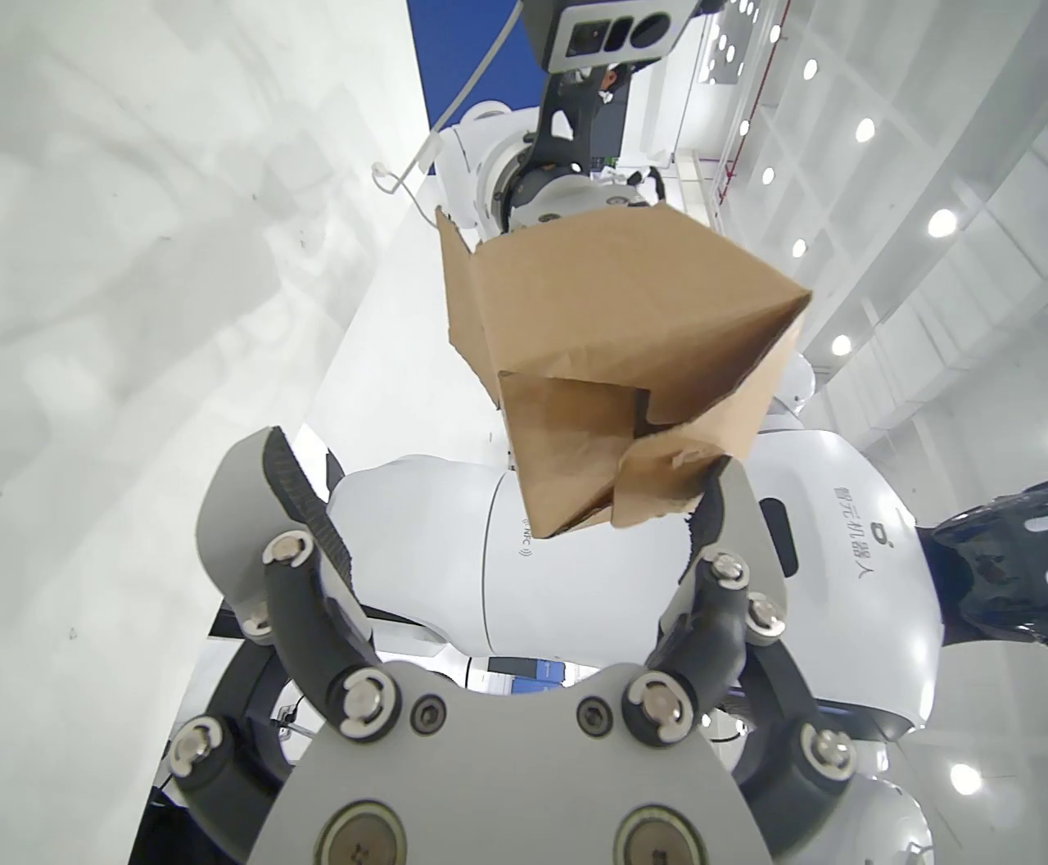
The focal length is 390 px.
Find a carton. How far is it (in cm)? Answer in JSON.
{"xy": [623, 327], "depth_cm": 8.8}
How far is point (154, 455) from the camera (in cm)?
20.4
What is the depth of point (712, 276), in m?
0.098
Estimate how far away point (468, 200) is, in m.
0.285
